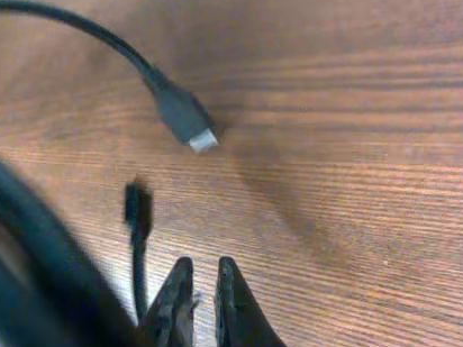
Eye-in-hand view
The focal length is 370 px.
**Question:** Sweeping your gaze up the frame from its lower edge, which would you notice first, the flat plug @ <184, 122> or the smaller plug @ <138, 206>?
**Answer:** The smaller plug

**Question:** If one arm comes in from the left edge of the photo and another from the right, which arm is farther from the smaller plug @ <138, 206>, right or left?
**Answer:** Right

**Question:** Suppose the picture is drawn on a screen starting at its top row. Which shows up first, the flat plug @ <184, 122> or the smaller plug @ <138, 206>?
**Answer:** The flat plug

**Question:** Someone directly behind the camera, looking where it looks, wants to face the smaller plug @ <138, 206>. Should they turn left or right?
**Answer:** Left

